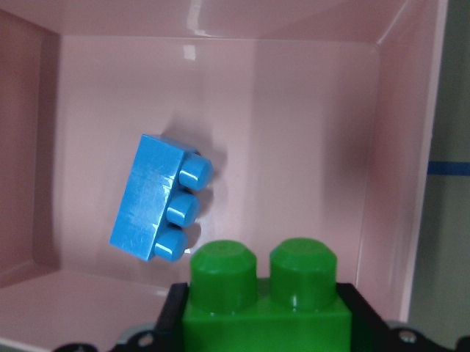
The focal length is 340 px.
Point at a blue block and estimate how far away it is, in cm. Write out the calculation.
Position in the image: (158, 205)
Edges: (125, 189), (197, 212)
Size in the image = sqrt((197 - 125)^2 + (212 - 189)^2) = 76 px
Actual size: about 6.0 cm
Distance = focal length * actual size / size in the image = 340 * 6.0 / 76 = 26.8 cm
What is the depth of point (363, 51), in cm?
26.2
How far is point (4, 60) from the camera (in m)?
0.289
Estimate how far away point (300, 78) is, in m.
0.272
